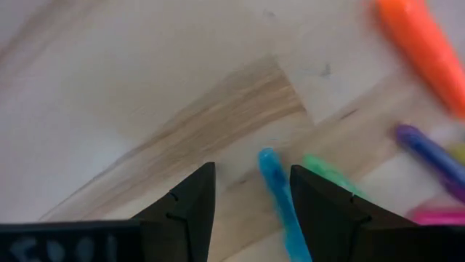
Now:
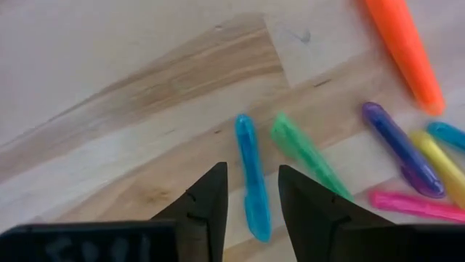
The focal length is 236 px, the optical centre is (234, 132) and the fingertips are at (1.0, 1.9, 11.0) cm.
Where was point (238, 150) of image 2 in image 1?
[269, 192]
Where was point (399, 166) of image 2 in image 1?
[442, 183]
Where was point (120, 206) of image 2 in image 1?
out of view
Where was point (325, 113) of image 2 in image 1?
[355, 143]
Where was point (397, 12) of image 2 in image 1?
[426, 30]
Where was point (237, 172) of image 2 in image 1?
[273, 216]
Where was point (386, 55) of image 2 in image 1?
[416, 74]
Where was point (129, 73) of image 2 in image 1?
[144, 138]
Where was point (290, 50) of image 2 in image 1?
[310, 87]
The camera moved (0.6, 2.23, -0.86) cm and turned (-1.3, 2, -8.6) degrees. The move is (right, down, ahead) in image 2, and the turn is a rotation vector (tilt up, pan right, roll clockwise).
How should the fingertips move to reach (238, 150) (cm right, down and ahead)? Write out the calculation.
In image 1: (269, 192)
Lens distortion: small
With the camera's turn undone = (269, 192) rotated by (1.3, -2, 8.6) degrees = (252, 190)
Disparity in y = 190 - 150 = 40 px
Pixels from centre = 190 - 132 = 58 px
Depth = (focal length * move down - pixels from centre * move ahead) / disparity = (236 * 2.23 - 58 * (-0.86)) / 40 = (526.28 - (-49.88)) / 40 = 576.16 / 40 = 14.4 cm
Right of the camera = (x - centre x) * depth / focal length = (238 - 234) * 14.4 / 236 = 0.2 cm
Down from the camera = (y - centre y) * depth / focal length = (150 - 132) * 14.4 / 236 = 1.1 cm
From the fingertips = (right, down, depth) - fingertips = (0.2, 1.1, 14.4) - (1.0, 1.9, 11.0) = (-0.8, -0.8, 3.4) cm
Would the fingertips close on that exact spot? no
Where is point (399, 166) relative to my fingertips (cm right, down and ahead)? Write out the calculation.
In image 1: (442, 183)
Lens distortion: small
With the camera's turn undone = (442, 183) rotated by (1.3, -2, 8.6) degrees = (418, 205)
Disparity in y = 205 - 166 = 39 px
Pixels from centre = 205 - 132 = 73 px
Depth = (focal length * move down - pixels from centre * move ahead) / disparity = (236 * 2.23 - 73 * (-0.86)) / 39 = (526.28 - (-62.78)) / 39 = 589.06 / 39 = 15.1 cm
Right of the camera = (x - centre x) * depth / focal length = (399 - 234) * 15.1 / 236 = 10.6 cm
Down from the camera = (y - centre y) * depth / focal length = (166 - 132) * 15.1 / 236 = 2.2 cm
From the fingertips = (right, down, depth) - fingertips = (10.6, 2.2, 15.1) - (1.0, 1.9, 11.0) = (9.6, 0.3, 4.1) cm
Would the fingertips close on that exact spot? no
